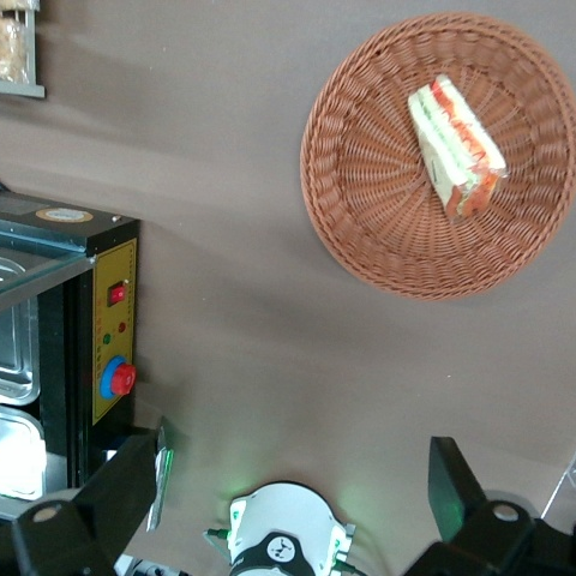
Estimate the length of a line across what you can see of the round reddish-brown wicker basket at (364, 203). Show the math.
True size ≈ 29.0 cm
Edges: (311, 112), (572, 199)
Size in the image = √((572 - 311)² + (199 - 112)²) = 275 px
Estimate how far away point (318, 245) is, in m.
0.597
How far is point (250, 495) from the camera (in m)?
0.741
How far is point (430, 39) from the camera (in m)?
0.465
